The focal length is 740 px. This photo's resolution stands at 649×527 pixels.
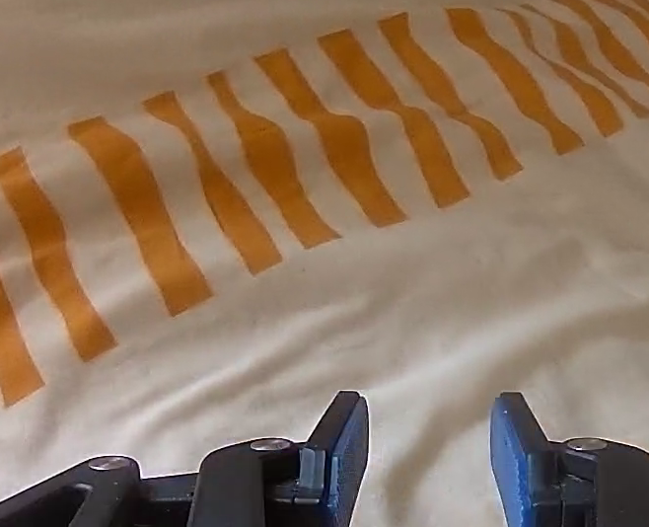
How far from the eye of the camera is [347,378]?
23.7 centimetres

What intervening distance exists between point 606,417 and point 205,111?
0.611 ft

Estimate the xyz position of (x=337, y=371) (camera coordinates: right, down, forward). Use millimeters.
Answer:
(4, 35, 238)

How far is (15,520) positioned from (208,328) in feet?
0.51

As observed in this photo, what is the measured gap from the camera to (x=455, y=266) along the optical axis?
265mm

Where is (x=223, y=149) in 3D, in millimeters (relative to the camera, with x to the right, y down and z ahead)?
(-38, -42, 272)

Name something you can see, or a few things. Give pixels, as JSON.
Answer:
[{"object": "orange striped band", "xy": [340, 136]}]

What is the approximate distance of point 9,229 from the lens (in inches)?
9.58

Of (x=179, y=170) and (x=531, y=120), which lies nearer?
(x=179, y=170)

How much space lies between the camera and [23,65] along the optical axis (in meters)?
0.26

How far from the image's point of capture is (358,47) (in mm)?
307

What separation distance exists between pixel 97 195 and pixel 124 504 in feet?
0.59

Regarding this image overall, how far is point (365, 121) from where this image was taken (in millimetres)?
290

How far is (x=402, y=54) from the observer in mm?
312

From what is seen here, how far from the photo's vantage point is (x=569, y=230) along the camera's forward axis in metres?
0.28

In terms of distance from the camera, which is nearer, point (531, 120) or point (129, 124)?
point (129, 124)

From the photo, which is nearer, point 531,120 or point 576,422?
point 576,422
